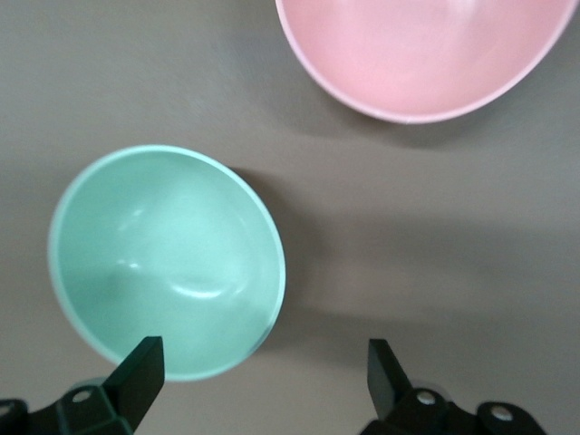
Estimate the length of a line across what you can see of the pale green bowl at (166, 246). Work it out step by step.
True size ≈ 13.5 cm
Edge pixels: (51, 223), (282, 297)
Size in the image = √((282 − 51)² + (297 − 223)²) = 243 px
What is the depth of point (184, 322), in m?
0.234
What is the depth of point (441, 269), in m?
0.232
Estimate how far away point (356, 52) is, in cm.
20.0
